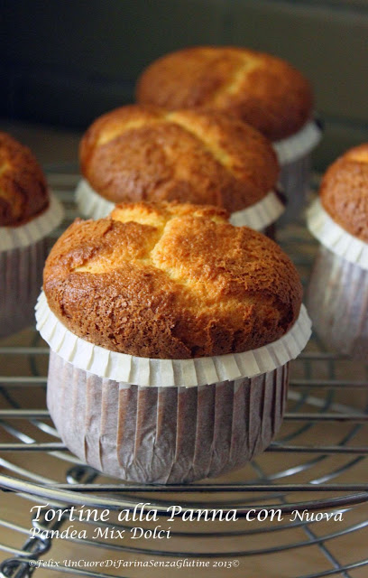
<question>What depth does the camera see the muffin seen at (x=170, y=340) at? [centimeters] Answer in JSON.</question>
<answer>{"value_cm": 30.7}</answer>
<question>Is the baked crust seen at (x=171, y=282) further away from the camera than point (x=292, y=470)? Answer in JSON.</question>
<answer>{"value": false}</answer>
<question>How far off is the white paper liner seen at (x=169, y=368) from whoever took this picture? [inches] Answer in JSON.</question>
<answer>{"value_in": 12.1}</answer>
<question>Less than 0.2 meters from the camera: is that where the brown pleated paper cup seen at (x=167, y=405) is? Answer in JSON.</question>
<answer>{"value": false}</answer>
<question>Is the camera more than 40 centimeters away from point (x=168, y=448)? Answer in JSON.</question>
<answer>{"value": false}</answer>
